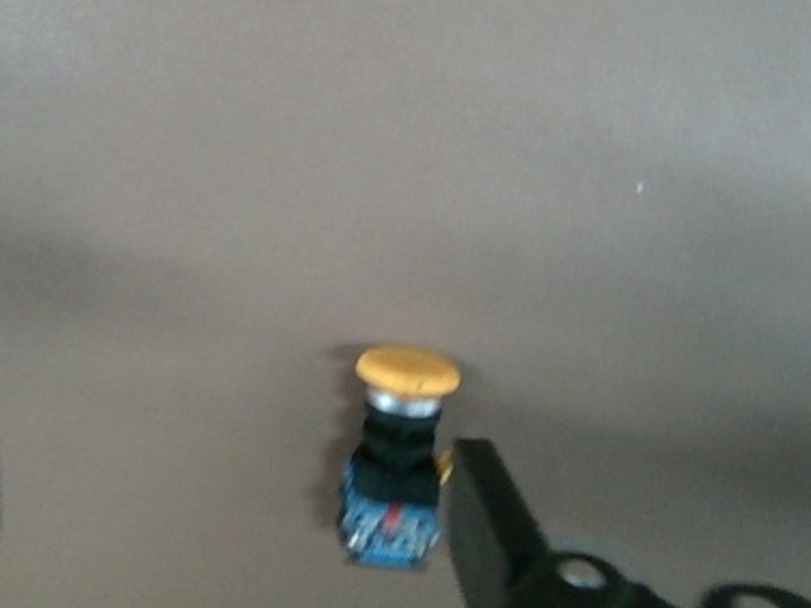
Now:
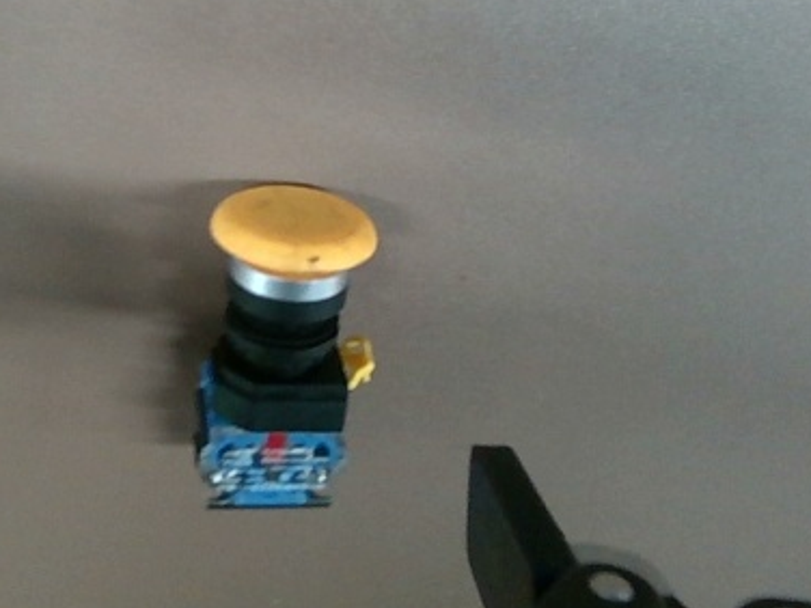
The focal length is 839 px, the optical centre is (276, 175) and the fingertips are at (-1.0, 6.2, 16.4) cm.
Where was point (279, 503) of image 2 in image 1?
[392, 565]
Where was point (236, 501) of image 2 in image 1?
[363, 560]
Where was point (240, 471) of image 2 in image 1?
[367, 536]
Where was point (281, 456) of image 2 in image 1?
[395, 526]
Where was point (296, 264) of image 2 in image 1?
[408, 388]
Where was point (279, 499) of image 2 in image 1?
[392, 562]
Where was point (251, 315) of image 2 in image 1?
[378, 425]
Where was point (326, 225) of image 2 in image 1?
[428, 366]
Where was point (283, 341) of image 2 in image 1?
[398, 443]
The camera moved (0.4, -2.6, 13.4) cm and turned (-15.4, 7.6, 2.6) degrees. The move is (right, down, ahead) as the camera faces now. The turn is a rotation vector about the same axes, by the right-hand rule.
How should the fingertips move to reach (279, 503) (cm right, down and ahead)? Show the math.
Match in image 1: (392, 565)
Lens distortion: small
Without the rotation = (392, 565) rotated by (15.4, -7.6, -2.6) degrees = (286, 311)
Parallax in y = 311 - 503 = -192 px
Pixels from centre = 311 - 175 = 136 px
Depth = (focal length * move down - pixels from centre * move ahead) / parallax = (839 * (-2.6) - 136 * 13.4) / (-192) = (-2181.4 - 1822.4) / (-192) = -4003.8 / (-192) = 20.9 cm
Right of the camera = (x - centre x) * depth / focal length = (279 - 276) * 20.9 / 839 = 0.1 cm
Down from the camera = (y - centre y) * depth / focal length = (503 - 175) * 20.9 / 839 = 8.2 cm
Offset = (right, down, depth) - fingertips = (0.1, 8.2, 20.9) - (-1.0, 6.2, 16.4) = (1.1, 2.0, 4.5) cm
Would closing now pinch that exact spot? no
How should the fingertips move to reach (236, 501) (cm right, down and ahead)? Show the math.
Match in image 1: (363, 560)
Lens distortion: small
Without the rotation = (363, 560) rotated by (15.4, -7.6, -2.6) degrees = (259, 309)
Parallax in y = 309 - 501 = -192 px
Pixels from centre = 309 - 175 = 134 px
Depth = (focal length * move down - pixels from centre * move ahead) / parallax = (839 * (-2.6) - 134 * 13.4) / (-192) = (-2181.4 - 1795.6) / (-192) = -3977 / (-192) = 20.7 cm
Right of the camera = (x - centre x) * depth / focal length = (236 - 276) * 20.7 / 839 = -1.0 cm
Down from the camera = (y - centre y) * depth / focal length = (501 - 175) * 20.7 / 839 = 8.0 cm
Offset = (right, down, depth) - fingertips = (-1.0, 8.0, 20.7) - (-1.0, 6.2, 16.4) = (0.0, 1.8, 4.3) cm
Would closing now pinch that exact spot? no
